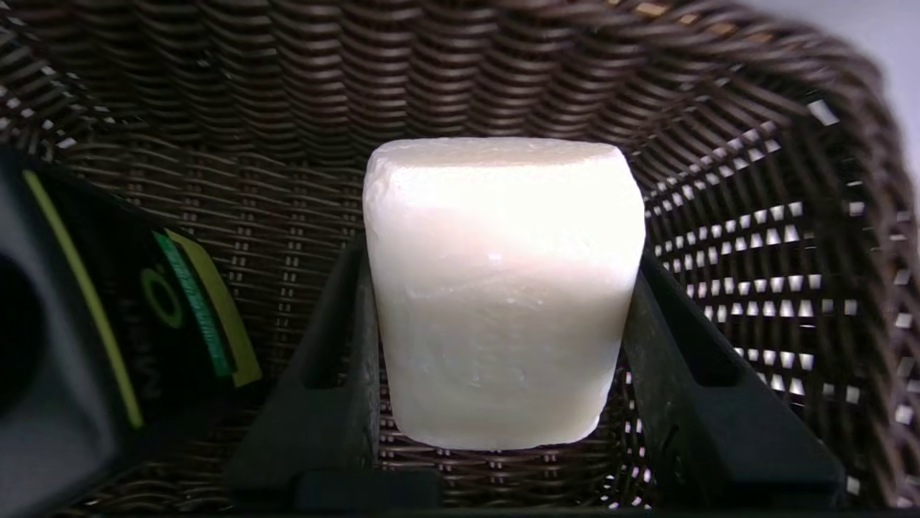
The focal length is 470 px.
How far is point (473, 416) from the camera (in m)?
0.129
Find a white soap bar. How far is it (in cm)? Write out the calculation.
Location: (504, 288)
Endpoints: (374, 293), (632, 293)
Apparent size = 632 − 374 = 258 px
Real size ≈ 6.2 cm
Depth = focal length × real size ÷ apparent size = 470 × 6.2 ÷ 258 = 11.3 cm
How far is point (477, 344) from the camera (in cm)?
11.6
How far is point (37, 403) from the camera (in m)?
0.074
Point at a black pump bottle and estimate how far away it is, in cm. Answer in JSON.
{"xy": [166, 316], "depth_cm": 11.7}
